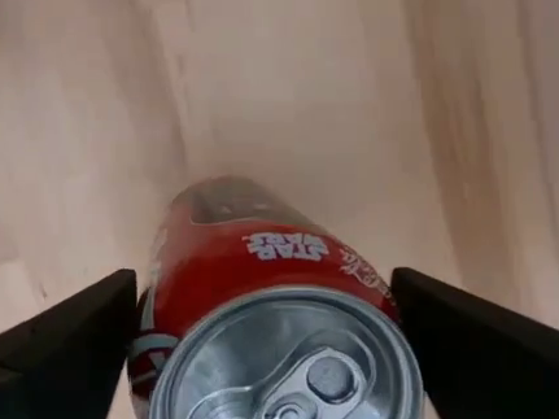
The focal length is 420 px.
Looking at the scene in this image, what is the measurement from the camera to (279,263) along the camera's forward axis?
0.081m

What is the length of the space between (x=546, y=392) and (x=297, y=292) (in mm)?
39

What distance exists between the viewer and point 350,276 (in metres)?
0.083

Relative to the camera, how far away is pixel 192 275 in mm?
85

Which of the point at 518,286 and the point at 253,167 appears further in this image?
the point at 518,286

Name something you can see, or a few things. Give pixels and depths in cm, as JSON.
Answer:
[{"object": "red Coca-Cola can", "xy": [270, 352], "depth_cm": 7.7}]

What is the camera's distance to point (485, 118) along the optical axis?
7.79 inches

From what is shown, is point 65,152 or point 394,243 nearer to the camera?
point 65,152

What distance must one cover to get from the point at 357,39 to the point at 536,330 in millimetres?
145

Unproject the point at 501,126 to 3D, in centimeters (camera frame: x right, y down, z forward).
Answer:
(9.7, -3.7, 19.9)

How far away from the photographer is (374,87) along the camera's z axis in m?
0.191

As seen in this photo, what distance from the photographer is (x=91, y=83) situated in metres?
0.179

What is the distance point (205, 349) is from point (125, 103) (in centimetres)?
14.1

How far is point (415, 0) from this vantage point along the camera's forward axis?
0.613 ft

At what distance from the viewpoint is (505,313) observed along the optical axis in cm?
8.5

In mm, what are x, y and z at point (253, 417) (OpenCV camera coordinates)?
(-5, 38, 78)

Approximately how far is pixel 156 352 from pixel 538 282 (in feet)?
0.647

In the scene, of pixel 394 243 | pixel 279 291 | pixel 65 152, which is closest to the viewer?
pixel 279 291
